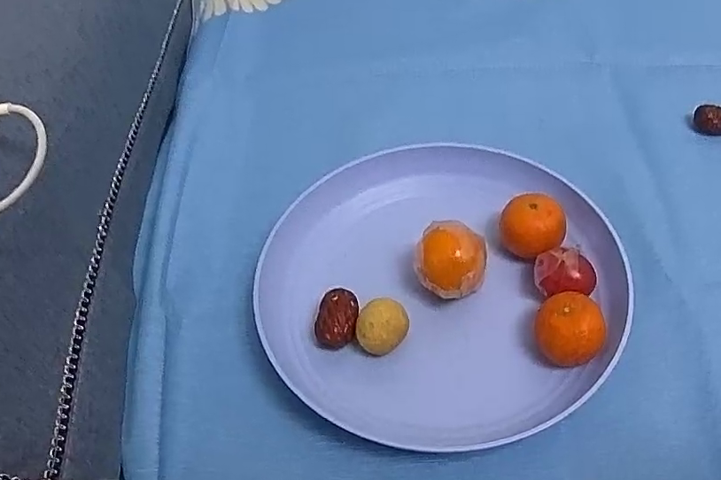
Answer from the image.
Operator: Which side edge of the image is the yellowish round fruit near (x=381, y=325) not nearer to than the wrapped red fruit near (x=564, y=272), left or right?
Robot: right
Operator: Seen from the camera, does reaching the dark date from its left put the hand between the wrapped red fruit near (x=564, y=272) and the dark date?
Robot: no
